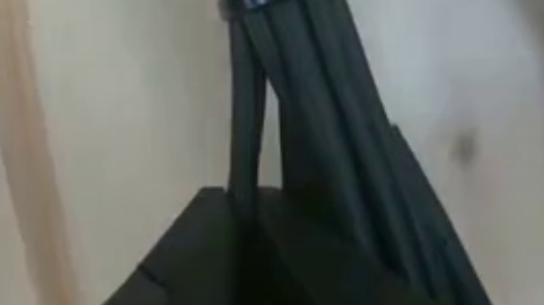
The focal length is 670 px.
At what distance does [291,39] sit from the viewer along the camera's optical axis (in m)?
0.098

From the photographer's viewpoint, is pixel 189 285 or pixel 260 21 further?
pixel 260 21

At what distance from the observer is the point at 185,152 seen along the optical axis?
146 mm

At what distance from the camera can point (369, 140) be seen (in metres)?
0.099

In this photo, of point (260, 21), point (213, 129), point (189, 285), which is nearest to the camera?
point (189, 285)

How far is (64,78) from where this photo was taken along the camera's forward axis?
0.144 m

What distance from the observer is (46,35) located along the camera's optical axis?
143 mm

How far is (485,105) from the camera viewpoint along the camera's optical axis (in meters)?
0.150

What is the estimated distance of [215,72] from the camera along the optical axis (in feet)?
0.479

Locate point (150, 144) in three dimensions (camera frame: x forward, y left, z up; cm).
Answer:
(14.6, 2.7, 0.2)

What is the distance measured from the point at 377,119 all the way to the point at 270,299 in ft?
0.102

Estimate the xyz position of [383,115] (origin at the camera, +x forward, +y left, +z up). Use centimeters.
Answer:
(10.3, -1.6, 0.6)

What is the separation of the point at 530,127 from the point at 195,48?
0.243 ft

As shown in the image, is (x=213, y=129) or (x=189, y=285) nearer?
(x=189, y=285)

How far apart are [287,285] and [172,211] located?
0.070 metres

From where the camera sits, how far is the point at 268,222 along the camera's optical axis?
0.305ft

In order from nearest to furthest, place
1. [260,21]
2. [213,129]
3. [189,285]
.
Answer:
[189,285]
[260,21]
[213,129]

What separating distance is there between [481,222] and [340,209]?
64 mm

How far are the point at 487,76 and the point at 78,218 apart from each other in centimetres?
9.4

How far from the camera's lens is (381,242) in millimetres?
99

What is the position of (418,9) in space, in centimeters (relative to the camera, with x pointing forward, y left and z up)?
(14.8, -3.1, 3.1)

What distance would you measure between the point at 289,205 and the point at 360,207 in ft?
0.033
